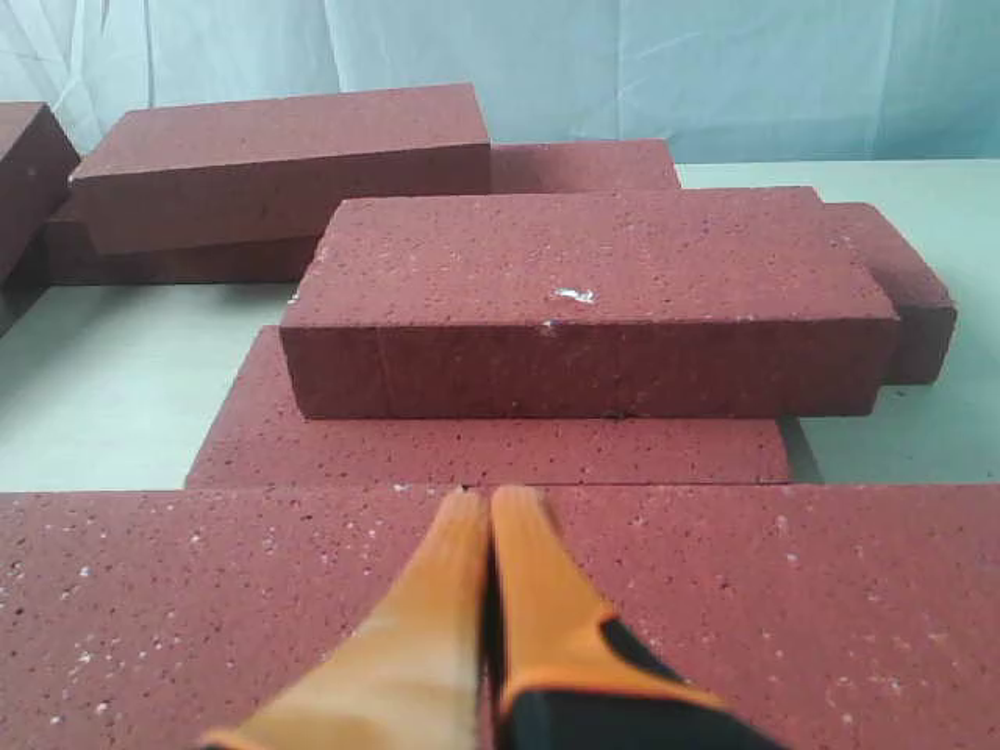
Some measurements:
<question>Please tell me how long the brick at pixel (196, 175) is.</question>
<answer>Around 23.2 cm</answer>
